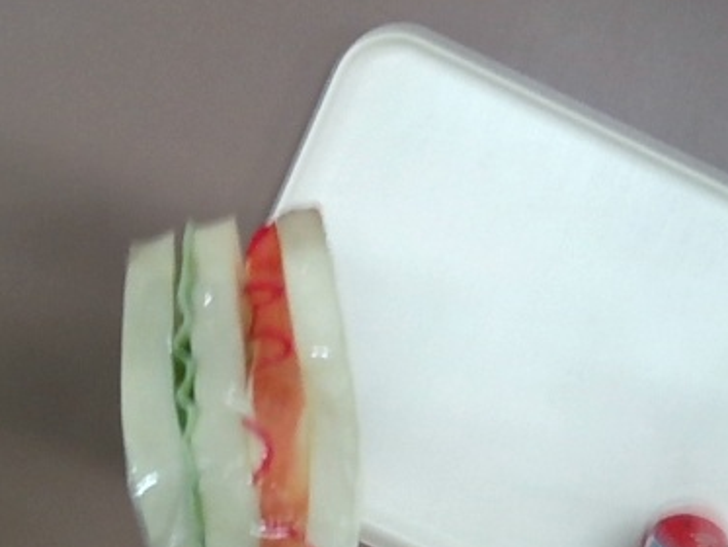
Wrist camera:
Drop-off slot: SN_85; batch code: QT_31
Tell me the distance from the viewpoint to the sandwich at 239,444. (Unit: mm) Format: JSON
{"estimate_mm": 131}
What distance separates the spot at 426,372 from the camera? (Unit: mm) Format: JSON
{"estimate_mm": 426}
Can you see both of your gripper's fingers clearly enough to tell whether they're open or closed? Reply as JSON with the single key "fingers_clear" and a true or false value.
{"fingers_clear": false}
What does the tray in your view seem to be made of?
Probably plastic
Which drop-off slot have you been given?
The drop-off slot is SN_85.
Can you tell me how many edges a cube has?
A cube has 12 edges.
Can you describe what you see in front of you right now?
I see a layered sandwich with green and orange-red fillings, overlapping the edge of a white tray with rounded corners. They are on a plain grey-brown surface. Part of a small red object shows at the bottom right.
I want to know how far the spot at 576,465 is from the sandwich at 239,444. (Unit: mm) Format: JSON
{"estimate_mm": 341}
